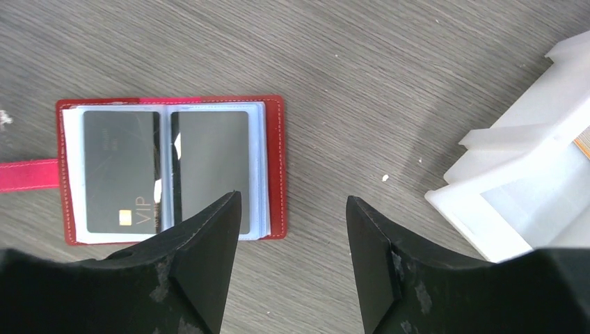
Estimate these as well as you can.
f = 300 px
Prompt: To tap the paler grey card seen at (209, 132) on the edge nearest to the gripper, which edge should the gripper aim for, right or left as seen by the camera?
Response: right

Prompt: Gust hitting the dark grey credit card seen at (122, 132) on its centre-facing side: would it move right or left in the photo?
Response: left

